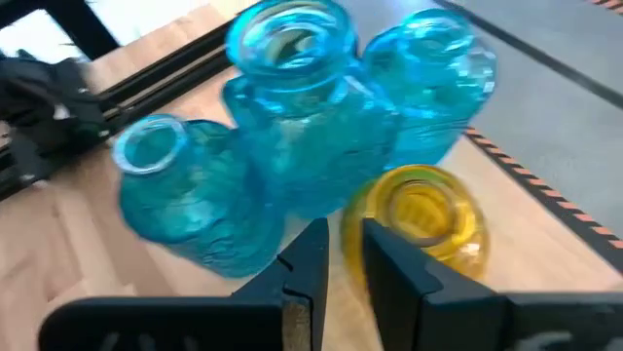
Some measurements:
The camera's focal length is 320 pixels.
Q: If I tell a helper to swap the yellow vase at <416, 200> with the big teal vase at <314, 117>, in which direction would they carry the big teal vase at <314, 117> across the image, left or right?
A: right
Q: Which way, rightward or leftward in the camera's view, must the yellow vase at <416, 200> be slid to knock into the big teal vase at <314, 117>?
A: leftward
